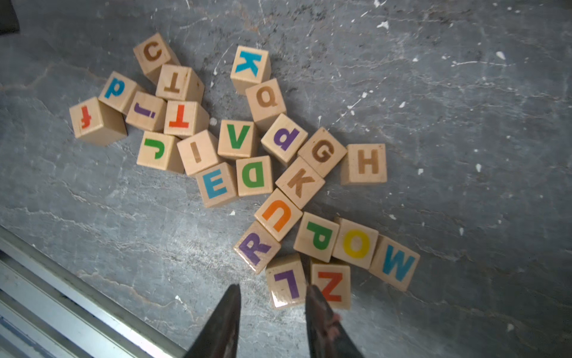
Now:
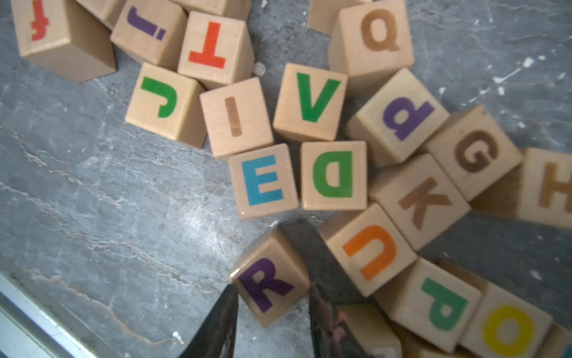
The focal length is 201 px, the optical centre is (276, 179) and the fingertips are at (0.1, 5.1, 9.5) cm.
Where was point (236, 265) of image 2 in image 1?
[211, 243]
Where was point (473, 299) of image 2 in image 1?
[335, 229]
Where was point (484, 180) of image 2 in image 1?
[329, 165]
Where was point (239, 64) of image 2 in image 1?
[196, 124]
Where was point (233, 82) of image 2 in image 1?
[194, 134]
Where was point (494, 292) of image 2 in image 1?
[345, 223]
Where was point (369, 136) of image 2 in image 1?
[270, 151]
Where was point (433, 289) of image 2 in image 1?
[313, 227]
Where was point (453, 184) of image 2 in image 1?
[314, 170]
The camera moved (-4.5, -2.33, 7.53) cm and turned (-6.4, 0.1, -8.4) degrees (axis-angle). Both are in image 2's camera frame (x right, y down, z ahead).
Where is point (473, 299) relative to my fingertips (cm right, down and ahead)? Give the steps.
Match in image 1: (335, 229)
Lens distortion: small
Without the rotation = (335, 229) rotated by (6.4, -0.1, 8.4) degrees = (327, 214)
Disparity in x = 327 - 473 = -146 px
Pixels from centre = 327 - 276 = 51 px
Depth = (focal length × move right - pixels from centre × move ahead) / disparity = (201 × (-4.5) - 51 × 7.53) / (-146) = (-904.5 - 384.03) / (-146) = -1288.53 / (-146) = 8.8 cm
Right of the camera ≈ 8.7 cm
Down from the camera ≈ 5.0 cm
From the fingertips = (right, down, depth) - fingertips = (8.7, 5.0, 8.8) - (0.1, 5.1, 9.5) = (8.6, -0.1, -0.7) cm
Between the fingers? no
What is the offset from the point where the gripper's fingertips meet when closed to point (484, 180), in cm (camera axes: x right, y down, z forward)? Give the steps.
Match in image 1: (329, 165)
Lens distortion: small
Without the rotation = (329, 165) rotated by (6.4, -0.1, 8.4) degrees = (332, 150)
Disparity in x = 332 - 484 = -152 px
Pixels from centre = 332 - 276 = 56 px
Depth = (focal length × move right - pixels from centre × move ahead) / disparity = (201 × (-4.5) - 56 × 7.53) / (-152) = (-904.5 - 421.68) / (-152) = -1326.18 / (-152) = 8.7 cm
Right of the camera = (x - centre x) × depth / focal length = (484 - 276) × 8.7 / 201 = 9.0 cm
Down from the camera = (y - centre y) × depth / focal length = (180 - 179) × 8.7 / 201 = 0.0 cm
From the fingertips = (right, down, depth) - fingertips = (9.0, 0.0, 8.7) - (0.1, 5.1, 9.5) = (8.9, -5.1, -0.8) cm
Between the fingers? no
